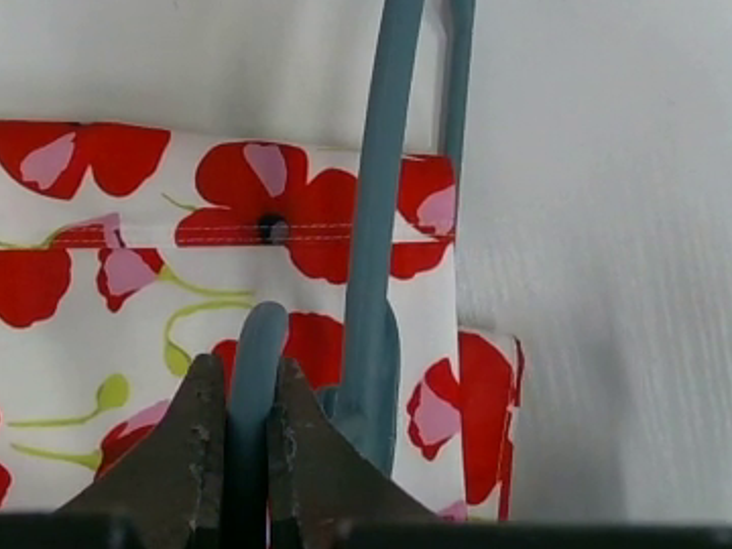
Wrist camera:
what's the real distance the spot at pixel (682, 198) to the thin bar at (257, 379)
22.2 centimetres.
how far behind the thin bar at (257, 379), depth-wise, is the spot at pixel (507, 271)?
16.2 centimetres.
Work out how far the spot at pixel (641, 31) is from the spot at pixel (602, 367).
11.9 centimetres.
